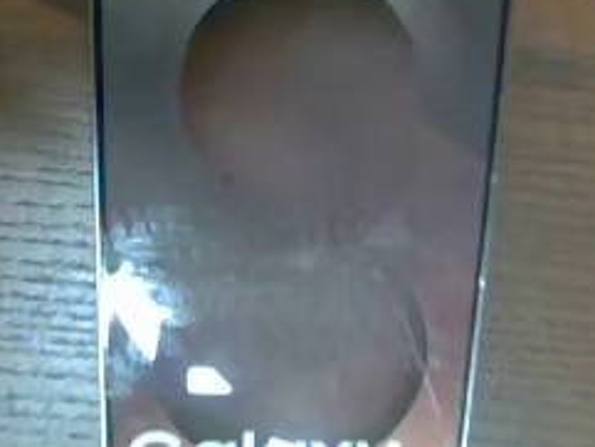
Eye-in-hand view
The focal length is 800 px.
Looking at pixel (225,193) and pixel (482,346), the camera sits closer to pixel (225,193).
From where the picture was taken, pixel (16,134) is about 15.4 centimeters away.
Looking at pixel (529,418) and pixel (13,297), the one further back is pixel (529,418).
